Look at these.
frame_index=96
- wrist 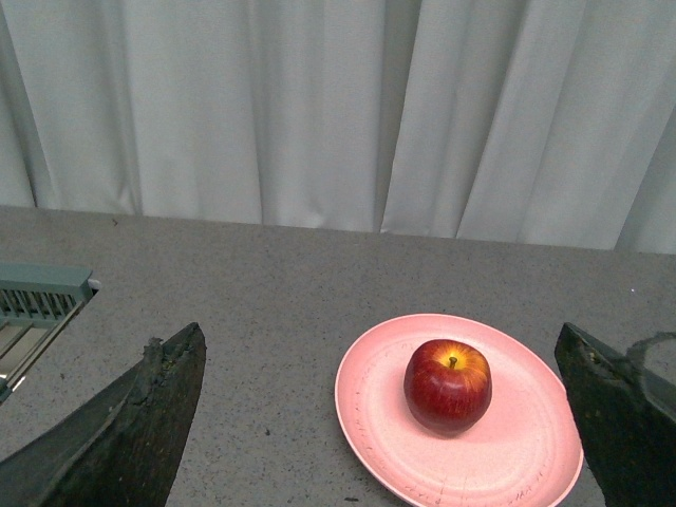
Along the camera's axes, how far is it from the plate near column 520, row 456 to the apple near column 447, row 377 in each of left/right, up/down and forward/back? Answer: 6.9 centimeters left, then 7.5 centimeters up, then 1.4 centimeters back
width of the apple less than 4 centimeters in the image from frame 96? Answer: No
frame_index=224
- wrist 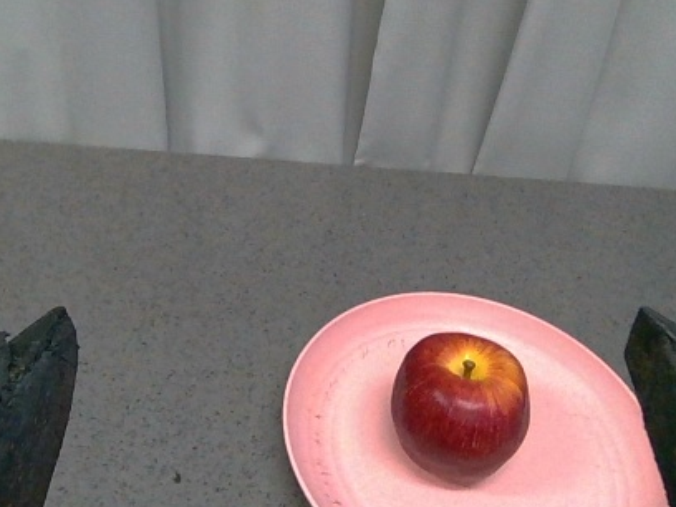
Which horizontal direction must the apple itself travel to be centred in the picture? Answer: Left
